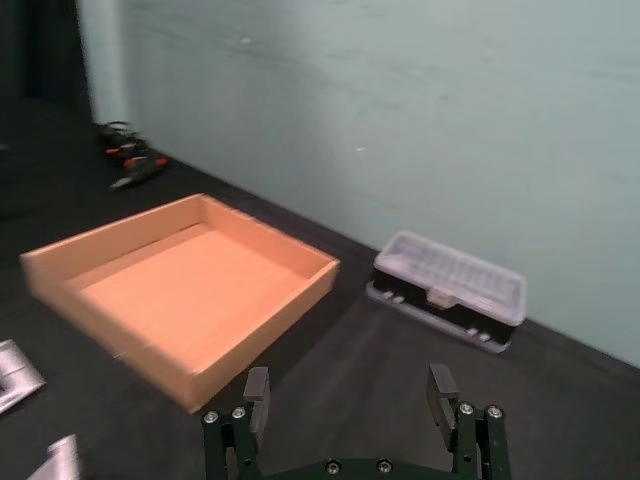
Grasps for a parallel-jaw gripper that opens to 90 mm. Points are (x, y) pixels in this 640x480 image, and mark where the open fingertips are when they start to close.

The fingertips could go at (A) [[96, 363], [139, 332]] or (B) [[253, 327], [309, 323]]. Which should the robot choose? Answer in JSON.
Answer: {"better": "A", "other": "off_balance"}

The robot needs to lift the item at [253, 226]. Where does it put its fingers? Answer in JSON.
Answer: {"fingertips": [[257, 313], [307, 338]]}

